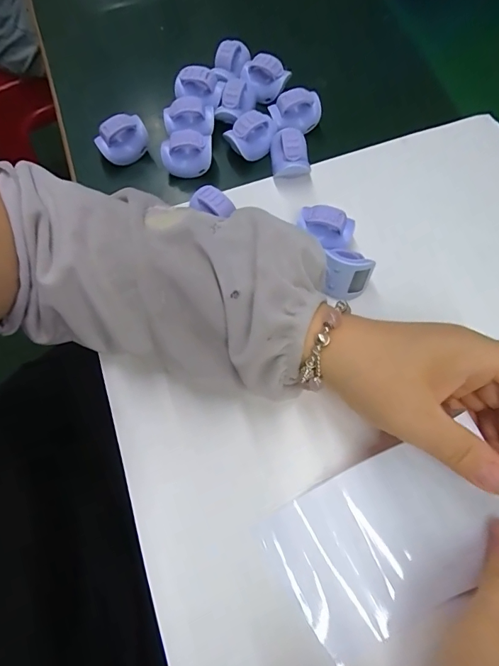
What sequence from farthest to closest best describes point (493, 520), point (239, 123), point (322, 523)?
1. point (239, 123)
2. point (322, 523)
3. point (493, 520)

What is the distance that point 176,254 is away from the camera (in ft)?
0.73

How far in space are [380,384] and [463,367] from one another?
0.04 metres

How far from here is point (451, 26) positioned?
2.041ft

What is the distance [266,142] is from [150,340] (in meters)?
0.20

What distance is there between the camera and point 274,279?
0.715 ft

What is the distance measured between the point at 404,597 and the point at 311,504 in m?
0.07

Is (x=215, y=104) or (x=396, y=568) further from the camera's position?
(x=215, y=104)

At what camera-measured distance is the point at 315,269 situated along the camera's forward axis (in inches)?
9.44

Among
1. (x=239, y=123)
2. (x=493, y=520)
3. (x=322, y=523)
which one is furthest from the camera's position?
(x=239, y=123)

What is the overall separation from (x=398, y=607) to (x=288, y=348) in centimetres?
16.0

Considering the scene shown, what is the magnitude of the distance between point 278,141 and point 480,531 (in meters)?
0.30

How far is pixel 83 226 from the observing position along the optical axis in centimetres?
22.7

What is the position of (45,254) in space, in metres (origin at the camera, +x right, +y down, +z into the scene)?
(-0.116, -0.044, 0.226)

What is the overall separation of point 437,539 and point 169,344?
0.19m

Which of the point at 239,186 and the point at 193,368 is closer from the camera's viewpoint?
the point at 193,368

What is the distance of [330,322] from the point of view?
0.22 m

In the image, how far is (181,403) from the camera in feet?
0.89

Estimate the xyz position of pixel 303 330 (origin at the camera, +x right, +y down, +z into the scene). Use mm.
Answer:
(30, -1, 223)

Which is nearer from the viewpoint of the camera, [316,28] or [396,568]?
[396,568]

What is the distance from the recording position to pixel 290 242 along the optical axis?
231 millimetres

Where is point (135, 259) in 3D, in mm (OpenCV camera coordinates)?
(-64, -41, 225)

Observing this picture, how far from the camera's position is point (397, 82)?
2.309 feet
